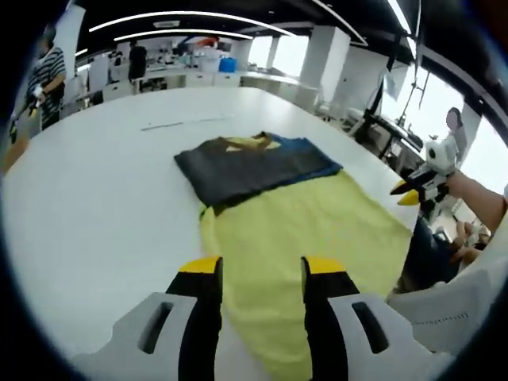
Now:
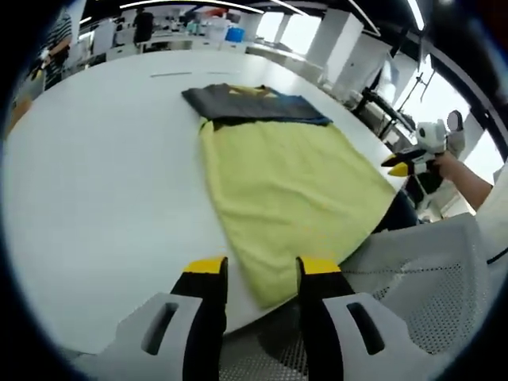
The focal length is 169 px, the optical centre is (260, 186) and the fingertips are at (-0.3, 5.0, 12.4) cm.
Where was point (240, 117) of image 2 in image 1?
[243, 193]
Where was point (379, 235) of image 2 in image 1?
[397, 297]
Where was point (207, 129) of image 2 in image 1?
[208, 219]
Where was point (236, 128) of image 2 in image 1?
[240, 208]
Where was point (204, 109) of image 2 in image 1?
[202, 189]
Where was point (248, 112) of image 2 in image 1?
[252, 182]
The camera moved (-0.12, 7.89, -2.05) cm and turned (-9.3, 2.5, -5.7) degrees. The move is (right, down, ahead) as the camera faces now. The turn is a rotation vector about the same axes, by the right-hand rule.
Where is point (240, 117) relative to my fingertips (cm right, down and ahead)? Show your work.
Match in image 1: (243, 193)
Lens distortion: too large to triangulate
Depth: about 25.8 cm
Right of the camera: about -3.4 cm
Down from the camera: about -11.4 cm
From the fingertips = (right, down, depth) - fingertips = (-3.4, -11.4, 25.8) - (-0.3, 5.0, 12.4) = (-3.1, -16.4, 13.4) cm
Between the fingers? no
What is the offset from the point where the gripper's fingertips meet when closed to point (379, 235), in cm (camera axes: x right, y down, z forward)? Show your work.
Match in image 1: (397, 297)
Lens distortion: too large to triangulate
Depth: about 19.1 cm
Right of the camera: about 17.0 cm
Down from the camera: about 7.0 cm
From the fingertips = (right, down, depth) - fingertips = (17.0, 7.0, 19.1) - (-0.3, 5.0, 12.4) = (17.3, 2.0, 6.7) cm
Between the fingers? no
